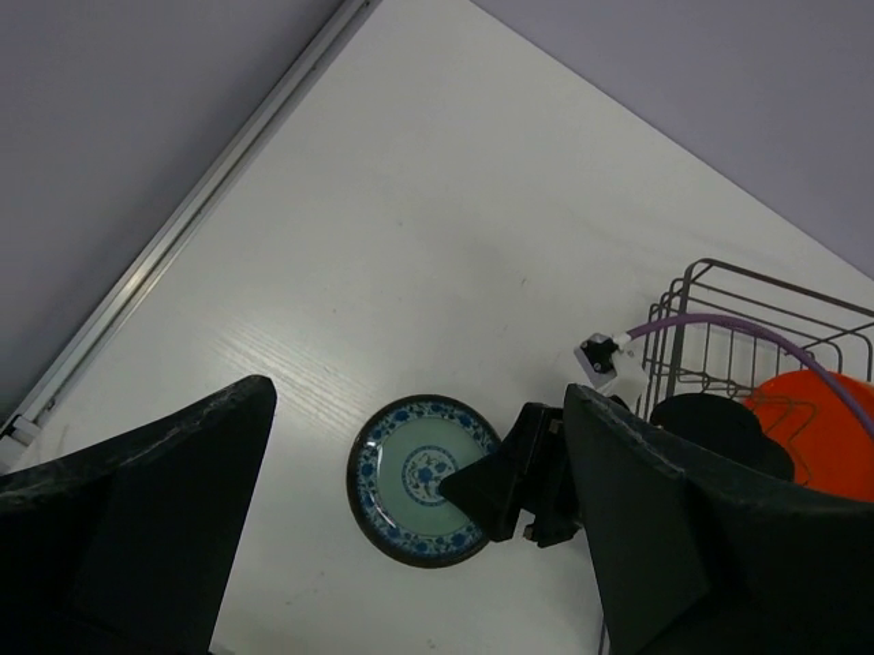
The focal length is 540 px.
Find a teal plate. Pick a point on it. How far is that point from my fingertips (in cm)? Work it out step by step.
Where the fingertips would meet: at (415, 392), depth ≈ 14.9 cm
Teal plate: at (419, 440), depth ≈ 50.3 cm
Ahead = object depth - fingertip depth = 50.3 - 14.9 = 35.4 cm
Right of the fingertips ≈ -1.0 cm
Down from the fingertips ≈ 8.4 cm
Distance = √(ahead² + right² + down²) = √(35.4² + (-1.0)² + 8.4²) = 36.4 cm
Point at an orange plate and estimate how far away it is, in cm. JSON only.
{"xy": [802, 415], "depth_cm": 52.0}
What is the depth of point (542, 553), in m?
0.52
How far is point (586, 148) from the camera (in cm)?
61.3
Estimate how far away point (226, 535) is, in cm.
12.0
